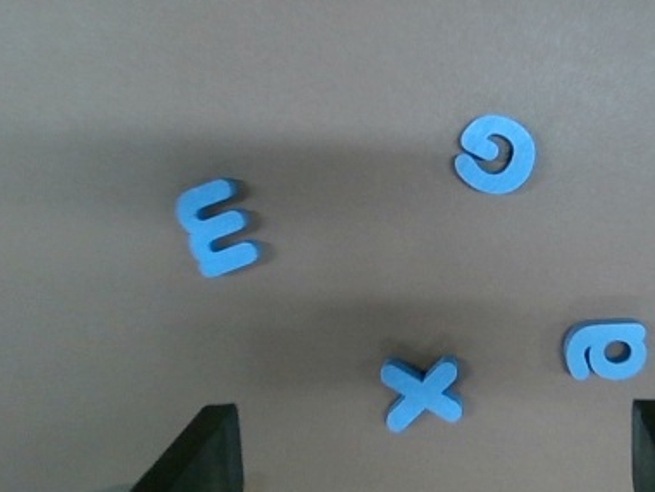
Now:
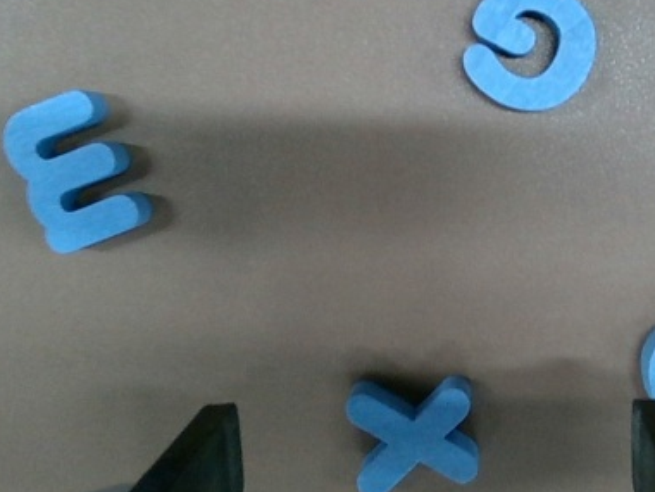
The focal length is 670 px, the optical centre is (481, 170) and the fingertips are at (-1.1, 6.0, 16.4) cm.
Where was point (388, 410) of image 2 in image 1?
[406, 375]
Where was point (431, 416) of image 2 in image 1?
[433, 379]
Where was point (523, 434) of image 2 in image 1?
[490, 391]
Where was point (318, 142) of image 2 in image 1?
[365, 210]
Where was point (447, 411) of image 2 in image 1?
[442, 376]
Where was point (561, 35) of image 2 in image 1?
[514, 149]
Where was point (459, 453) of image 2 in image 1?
[450, 402]
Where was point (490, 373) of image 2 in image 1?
[470, 353]
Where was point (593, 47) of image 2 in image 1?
[534, 156]
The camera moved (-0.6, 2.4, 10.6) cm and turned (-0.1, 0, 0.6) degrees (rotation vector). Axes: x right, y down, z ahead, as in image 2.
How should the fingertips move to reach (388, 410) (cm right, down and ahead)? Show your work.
Same point in image 1: (406, 375)
Lens distortion: small, but there's too little parallax to triangulate reliably
Depth by eye ≈ 16.6 cm
Right of the camera = (x - centre x) × depth / focal length = (388 - 481) × 16.6 / 670 = -2.3 cm
Down from the camera = (y - centre y) × depth / focal length = (410 - 170) × 16.6 / 670 = 5.9 cm
From the fingertips = (right, down, depth) - fingertips = (-2.3, 5.9, 16.6) - (-1.1, 6.0, 16.4) = (-1.2, -0.1, 0.2) cm
Is that point where the fingertips would close? yes
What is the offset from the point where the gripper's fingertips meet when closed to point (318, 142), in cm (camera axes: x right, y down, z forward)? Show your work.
Same point in image 1: (365, 210)
Lens distortion: small
Without the rotation = (365, 210) rotated by (0.1, 0, -0.6) degrees = (365, 210)
Disparity in y = 210 - 142 = 68 px
Pixels from centre = 210 - 170 = 40 px
Depth = (focal length × move down - pixels from centre × move ahead) / disparity = (670 × 2.4 - 40 × 10.6) / 68 = (1608 - 424) / 68 = 1184 / 68 = 17.4 cm
Right of the camera = (x - centre x) × depth / focal length = (318 - 481) × 17.4 / 670 = -4.2 cm
Down from the camera = (y - centre y) × depth / focal length = (142 - 170) × 17.4 / 670 = -0.7 cm
From the fingertips = (right, down, depth) - fingertips = (-4.2, -0.7, 17.4) - (-1.1, 6.0, 16.4) = (-3.1, -6.7, 1.0) cm
Is that point where the fingertips would close? no
